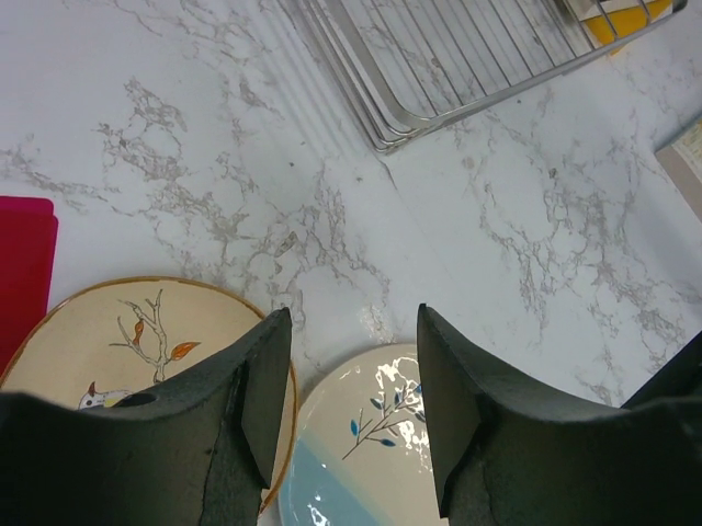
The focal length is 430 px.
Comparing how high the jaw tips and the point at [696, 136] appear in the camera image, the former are lower.
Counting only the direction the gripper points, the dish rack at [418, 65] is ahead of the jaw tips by 33.9 centimetres.
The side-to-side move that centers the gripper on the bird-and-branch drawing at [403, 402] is 4.0 centimetres to the right.
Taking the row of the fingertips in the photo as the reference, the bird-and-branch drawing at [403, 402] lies below it.
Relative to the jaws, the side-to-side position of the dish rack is 6.3 centimetres to the right.
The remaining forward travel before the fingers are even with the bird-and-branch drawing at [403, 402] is 5.8 centimetres.
